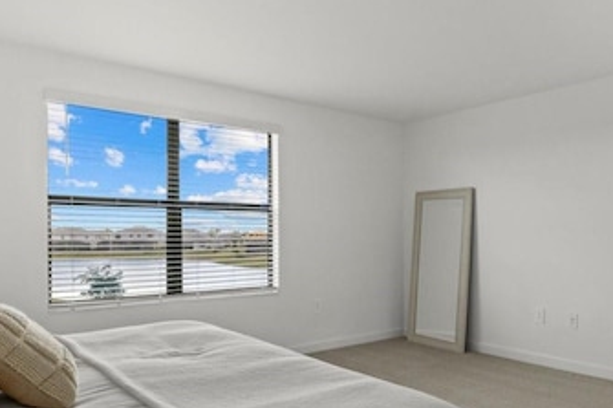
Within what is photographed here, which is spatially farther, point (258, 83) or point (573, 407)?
point (258, 83)

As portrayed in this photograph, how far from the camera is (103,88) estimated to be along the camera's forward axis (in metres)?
4.12

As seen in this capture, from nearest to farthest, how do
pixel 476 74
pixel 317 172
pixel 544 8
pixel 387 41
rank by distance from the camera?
pixel 544 8, pixel 387 41, pixel 476 74, pixel 317 172

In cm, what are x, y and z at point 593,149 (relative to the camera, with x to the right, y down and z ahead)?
(234, -45, 407)

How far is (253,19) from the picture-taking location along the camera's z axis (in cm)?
323

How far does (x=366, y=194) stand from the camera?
18.0 ft

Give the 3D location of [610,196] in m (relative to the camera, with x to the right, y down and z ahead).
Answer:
(2.43, -0.06, 3.94)

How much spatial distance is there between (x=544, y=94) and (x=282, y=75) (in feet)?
7.42

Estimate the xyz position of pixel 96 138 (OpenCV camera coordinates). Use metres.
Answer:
(-1.52, -0.47, 4.19)

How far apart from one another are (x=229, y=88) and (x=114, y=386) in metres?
3.38

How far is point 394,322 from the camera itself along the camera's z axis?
5608 mm

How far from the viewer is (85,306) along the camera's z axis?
3.97 meters

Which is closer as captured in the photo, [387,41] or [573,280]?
[387,41]

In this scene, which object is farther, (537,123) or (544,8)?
(537,123)

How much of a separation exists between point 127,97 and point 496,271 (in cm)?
348

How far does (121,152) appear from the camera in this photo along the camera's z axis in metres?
4.30

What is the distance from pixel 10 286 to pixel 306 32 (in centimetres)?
254

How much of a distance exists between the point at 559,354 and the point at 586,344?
10.7 inches

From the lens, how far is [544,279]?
437 cm

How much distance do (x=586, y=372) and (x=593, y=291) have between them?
0.67 meters

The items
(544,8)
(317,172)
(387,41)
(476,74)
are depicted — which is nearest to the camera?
(544,8)

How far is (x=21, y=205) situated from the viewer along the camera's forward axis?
378cm

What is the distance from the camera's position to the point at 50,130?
13.1 feet
